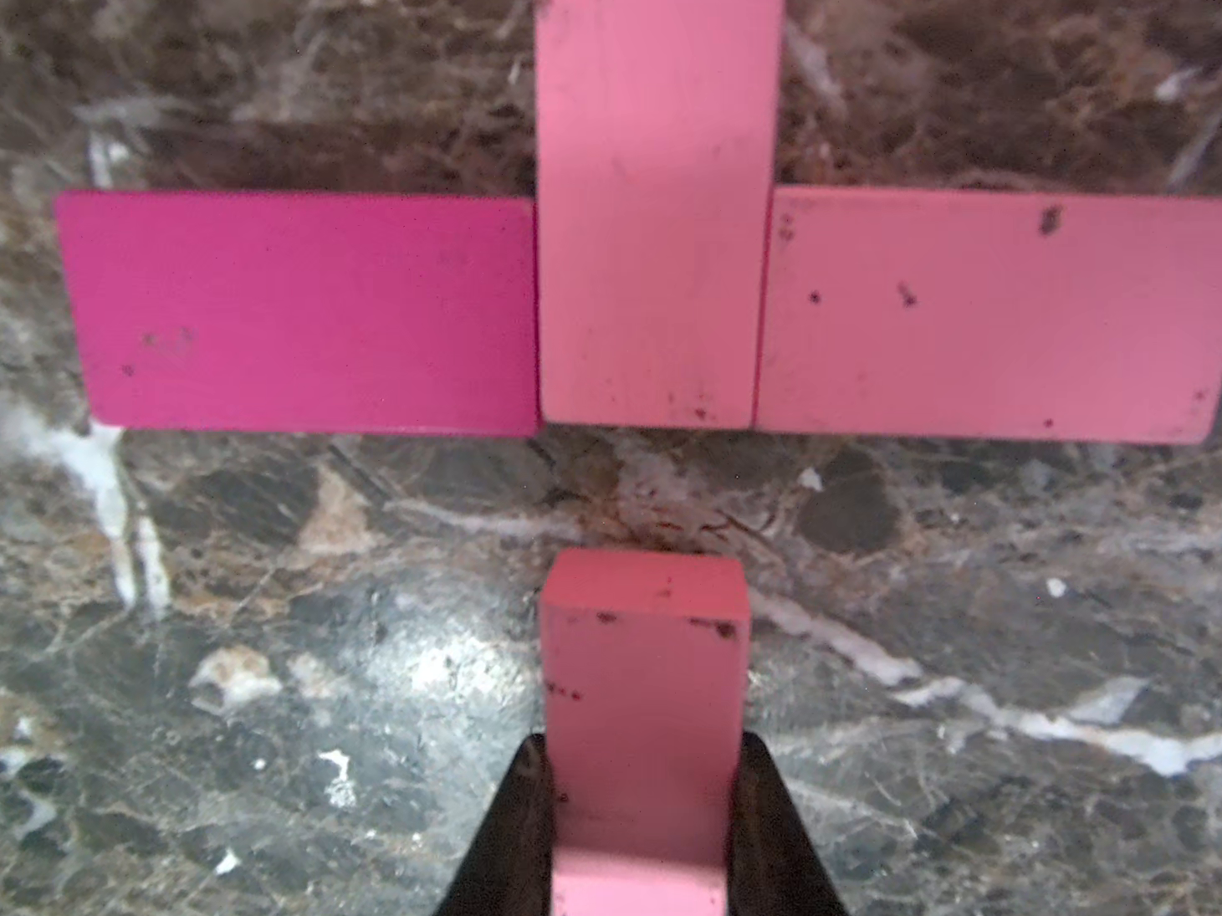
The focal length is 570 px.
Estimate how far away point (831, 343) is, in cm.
7.3
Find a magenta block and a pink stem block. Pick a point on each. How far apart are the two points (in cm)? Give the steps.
Magenta block: at (299, 314), depth ≈ 7.3 cm
Pink stem block: at (658, 183), depth ≈ 6.9 cm
Difference in the image plane ≈ 4.8 cm
Depth difference = 7.3 − 6.9 = 0.4 cm
Total distance = √(difference in the image plane² + depth difference²) = √(4.8² + 0.4²) = 4.8 cm
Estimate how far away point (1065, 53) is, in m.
0.078
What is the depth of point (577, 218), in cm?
7.0
